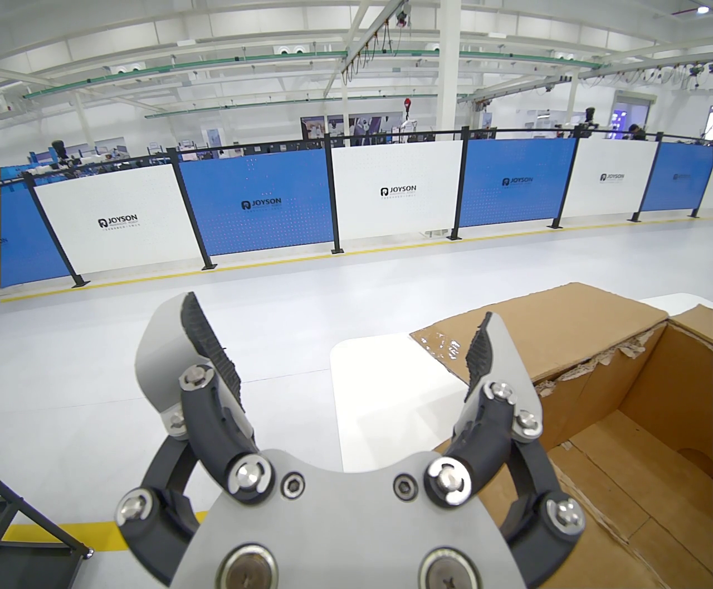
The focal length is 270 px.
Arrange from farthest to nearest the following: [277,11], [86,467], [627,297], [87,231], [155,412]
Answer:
1. [277,11]
2. [87,231]
3. [627,297]
4. [155,412]
5. [86,467]

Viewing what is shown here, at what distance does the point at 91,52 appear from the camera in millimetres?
5960

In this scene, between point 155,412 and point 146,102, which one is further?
point 146,102

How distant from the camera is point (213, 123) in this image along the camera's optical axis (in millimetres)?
8206

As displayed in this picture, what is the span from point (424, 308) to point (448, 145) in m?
1.86

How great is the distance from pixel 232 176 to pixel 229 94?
800.9cm

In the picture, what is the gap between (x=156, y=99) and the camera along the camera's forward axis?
7.59 meters

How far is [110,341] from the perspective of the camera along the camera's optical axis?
1.79 metres

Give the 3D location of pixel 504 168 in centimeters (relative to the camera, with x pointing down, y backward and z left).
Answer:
(-144.9, -284.0, -174.1)

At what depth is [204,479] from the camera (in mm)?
967

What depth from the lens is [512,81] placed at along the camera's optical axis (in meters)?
7.92

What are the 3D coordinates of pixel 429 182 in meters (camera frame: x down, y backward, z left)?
(-1.243, -2.787, -0.883)

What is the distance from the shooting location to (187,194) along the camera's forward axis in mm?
2490

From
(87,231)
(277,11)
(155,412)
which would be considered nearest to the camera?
(155,412)

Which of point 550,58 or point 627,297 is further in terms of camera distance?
point 550,58

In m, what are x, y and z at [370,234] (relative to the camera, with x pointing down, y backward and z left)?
(-0.722, -2.930, -0.264)

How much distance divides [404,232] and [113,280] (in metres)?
3.14

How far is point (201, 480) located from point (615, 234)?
4546 millimetres

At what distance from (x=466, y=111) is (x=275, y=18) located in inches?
257.08

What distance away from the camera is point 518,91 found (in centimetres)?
811.6

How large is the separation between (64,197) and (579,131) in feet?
17.70

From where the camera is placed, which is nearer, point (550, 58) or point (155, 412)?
point (155, 412)

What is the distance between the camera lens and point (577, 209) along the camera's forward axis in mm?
3208
